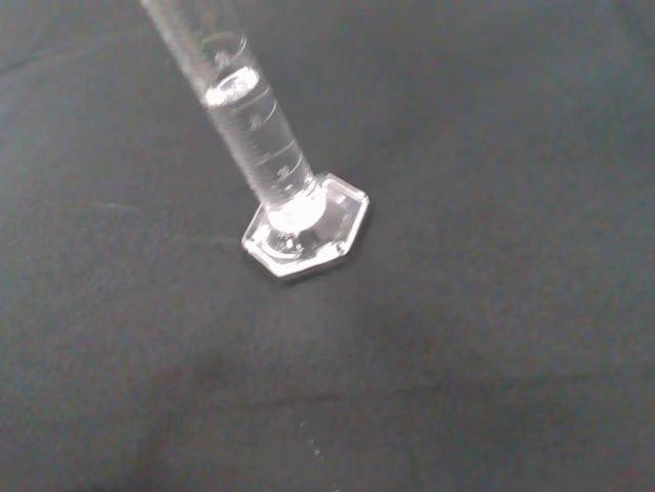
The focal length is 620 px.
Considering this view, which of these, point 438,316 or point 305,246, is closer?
point 438,316

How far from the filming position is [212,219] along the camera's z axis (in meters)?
0.326

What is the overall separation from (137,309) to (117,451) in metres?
0.072

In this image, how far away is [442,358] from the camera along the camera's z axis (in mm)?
231

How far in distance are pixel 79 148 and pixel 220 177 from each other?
0.129 m

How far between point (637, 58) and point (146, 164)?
0.272m

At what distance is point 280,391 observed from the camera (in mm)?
245

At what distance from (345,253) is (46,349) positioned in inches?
5.98

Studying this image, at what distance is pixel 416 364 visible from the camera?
0.766 feet

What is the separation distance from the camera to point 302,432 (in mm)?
230

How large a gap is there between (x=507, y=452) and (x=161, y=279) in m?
0.183

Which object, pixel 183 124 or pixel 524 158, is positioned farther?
pixel 183 124

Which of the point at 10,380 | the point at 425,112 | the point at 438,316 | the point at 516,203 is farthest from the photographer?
the point at 425,112

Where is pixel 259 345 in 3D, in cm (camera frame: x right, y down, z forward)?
(-3.0, 4.2, 26.3)

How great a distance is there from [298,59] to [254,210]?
0.131m

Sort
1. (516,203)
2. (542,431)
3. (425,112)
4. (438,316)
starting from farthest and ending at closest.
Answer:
(425,112)
(516,203)
(438,316)
(542,431)

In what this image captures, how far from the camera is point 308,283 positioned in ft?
0.905

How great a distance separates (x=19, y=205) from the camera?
0.394 m

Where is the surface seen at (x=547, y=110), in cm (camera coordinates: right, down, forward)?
(10.3, -6.5, 30.0)

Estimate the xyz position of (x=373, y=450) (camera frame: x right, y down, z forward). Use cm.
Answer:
(1.5, 7.0, 21.7)

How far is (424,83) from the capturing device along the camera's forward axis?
0.343 meters

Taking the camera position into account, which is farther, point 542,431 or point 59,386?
point 59,386

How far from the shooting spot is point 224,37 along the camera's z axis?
22.4 centimetres
